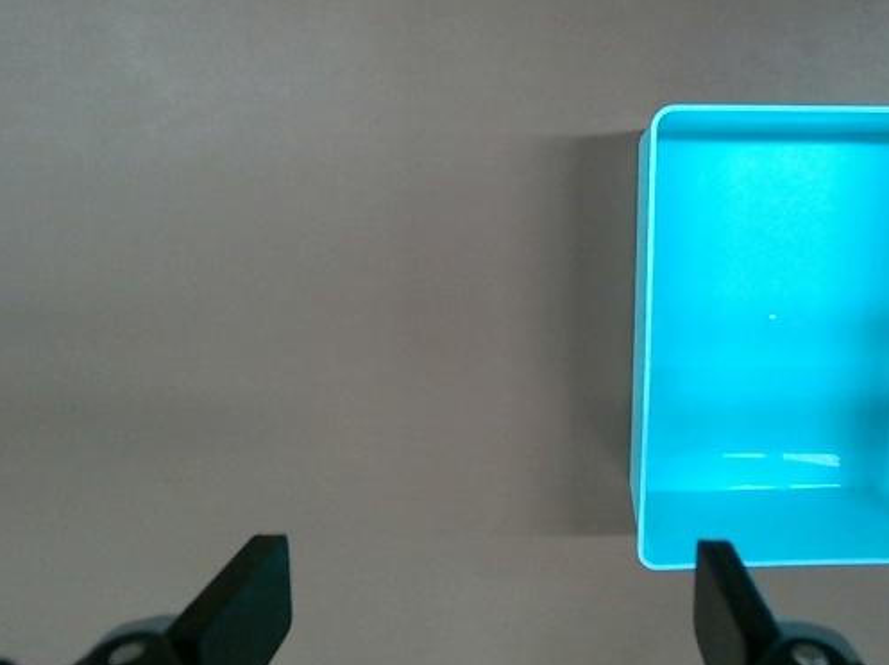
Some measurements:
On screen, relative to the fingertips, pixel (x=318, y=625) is lower.
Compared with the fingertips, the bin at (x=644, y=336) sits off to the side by 8 centimetres right.
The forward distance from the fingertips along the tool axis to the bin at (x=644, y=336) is 30 centimetres.
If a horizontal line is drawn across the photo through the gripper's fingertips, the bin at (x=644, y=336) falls above it.
